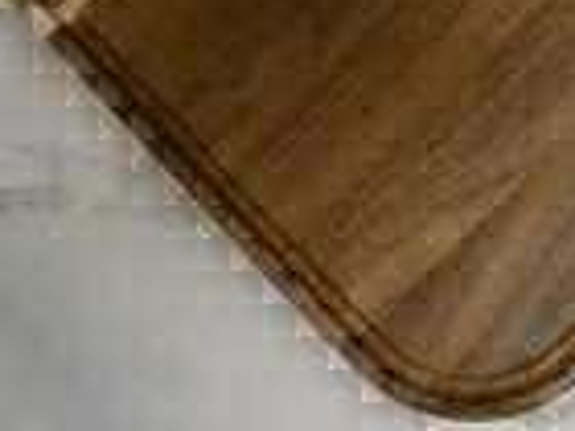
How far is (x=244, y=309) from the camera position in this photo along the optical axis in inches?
18.62

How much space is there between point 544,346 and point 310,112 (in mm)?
117

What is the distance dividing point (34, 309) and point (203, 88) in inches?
4.18

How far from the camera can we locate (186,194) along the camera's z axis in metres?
0.472

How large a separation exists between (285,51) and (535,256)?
0.116m

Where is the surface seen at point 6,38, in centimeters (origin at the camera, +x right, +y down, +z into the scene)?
(-10.7, -6.8, 48.9)

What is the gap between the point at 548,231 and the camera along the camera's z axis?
443 millimetres

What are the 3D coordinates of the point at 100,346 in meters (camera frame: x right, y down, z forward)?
(-0.069, 0.049, 0.482)

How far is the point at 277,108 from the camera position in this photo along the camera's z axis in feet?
1.506

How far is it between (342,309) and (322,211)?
3.6cm

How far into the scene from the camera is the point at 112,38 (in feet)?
1.547

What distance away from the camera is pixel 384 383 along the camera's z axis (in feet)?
1.471

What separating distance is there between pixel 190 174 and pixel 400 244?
0.267 ft

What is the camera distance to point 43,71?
486 mm

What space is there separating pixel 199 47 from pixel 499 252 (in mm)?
132

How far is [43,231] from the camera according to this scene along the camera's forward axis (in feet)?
1.595

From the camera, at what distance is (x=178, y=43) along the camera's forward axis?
0.466 meters

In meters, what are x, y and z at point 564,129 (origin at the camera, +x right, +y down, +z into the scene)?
(0.098, -0.030, 0.442)
